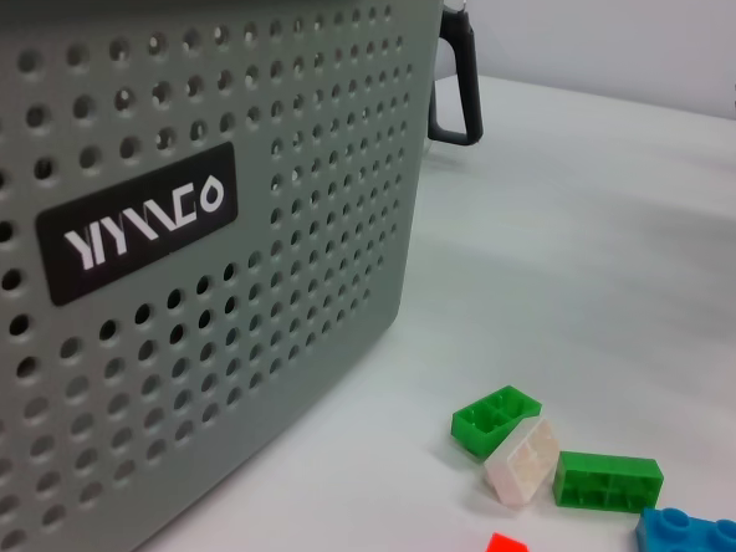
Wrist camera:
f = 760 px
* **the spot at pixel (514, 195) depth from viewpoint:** 0.524 m
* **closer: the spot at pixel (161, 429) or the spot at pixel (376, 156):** the spot at pixel (161, 429)
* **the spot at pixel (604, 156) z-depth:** 0.626 m
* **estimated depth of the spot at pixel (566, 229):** 0.473 m
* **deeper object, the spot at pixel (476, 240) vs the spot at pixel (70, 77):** the spot at pixel (476, 240)
